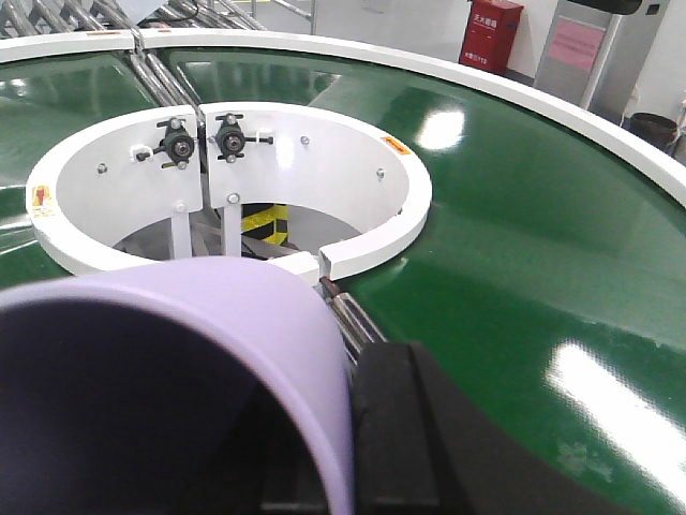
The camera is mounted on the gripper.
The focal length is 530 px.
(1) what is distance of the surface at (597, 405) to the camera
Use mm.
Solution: 593
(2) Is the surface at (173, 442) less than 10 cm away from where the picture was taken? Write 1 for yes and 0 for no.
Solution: 0
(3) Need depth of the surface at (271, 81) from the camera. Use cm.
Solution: 132.8
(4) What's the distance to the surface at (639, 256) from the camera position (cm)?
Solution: 84.0
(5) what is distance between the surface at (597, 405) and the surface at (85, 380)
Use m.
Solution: 0.590
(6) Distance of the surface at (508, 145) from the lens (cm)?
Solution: 114.7
